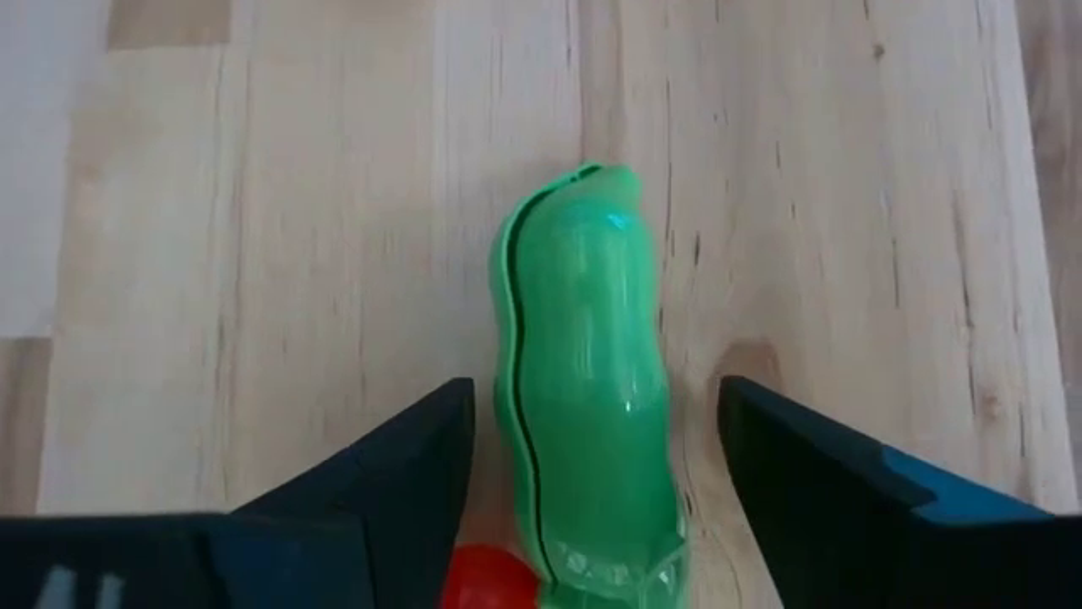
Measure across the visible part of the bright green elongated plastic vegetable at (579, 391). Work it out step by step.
Real span ≈ 3.0 cm
Endpoints: (496, 401), (666, 382)
Span in the image = sqrt((666 - 496)^2 + (401 - 382)^2) = 171 px
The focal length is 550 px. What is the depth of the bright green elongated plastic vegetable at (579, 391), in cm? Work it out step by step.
Depth = focal length * real span / span in the image = 550 * 3.0 / 171 = 9.6 cm
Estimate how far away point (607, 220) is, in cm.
9.4
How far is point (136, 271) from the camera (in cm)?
12.5
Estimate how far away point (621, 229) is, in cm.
9.4
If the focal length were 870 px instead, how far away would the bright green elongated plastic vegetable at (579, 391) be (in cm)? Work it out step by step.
Depth = focal length * real span / span in the image = 870 * 3.0 / 171 = 15.3 cm
